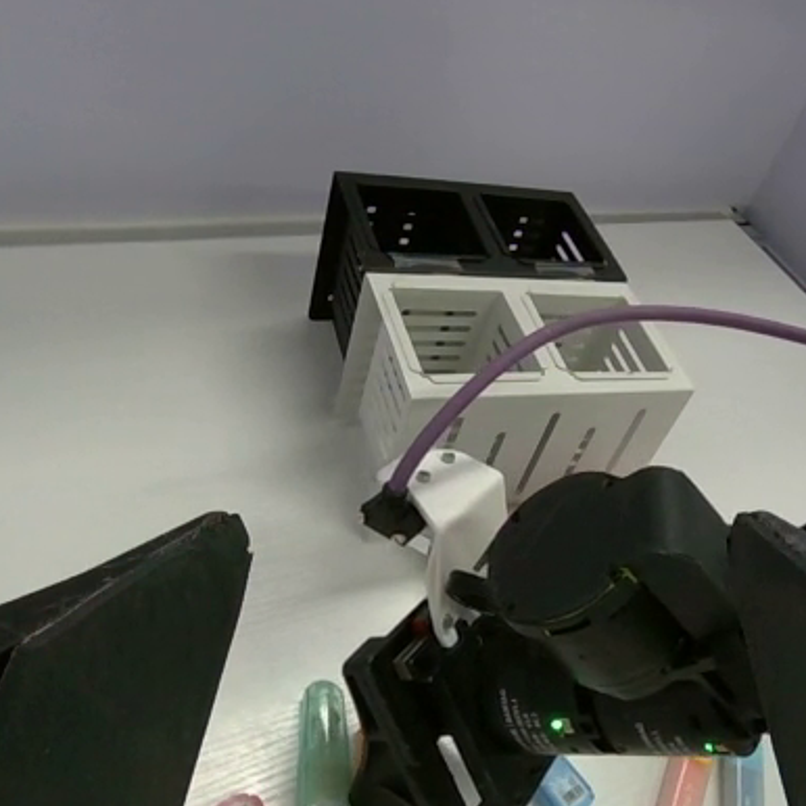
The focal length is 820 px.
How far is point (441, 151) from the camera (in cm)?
77.1
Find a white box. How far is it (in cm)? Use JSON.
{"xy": [591, 404], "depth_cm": 48.2}
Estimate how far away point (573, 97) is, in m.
0.797
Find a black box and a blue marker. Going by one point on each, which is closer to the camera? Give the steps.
Black box: pixel (389, 222), depth ≈ 58.2 cm
Blue marker: pixel (564, 796), depth ≈ 43.0 cm
Depths: 43.0 < 58.2
Closer to the camera: blue marker
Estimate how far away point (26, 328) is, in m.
0.540
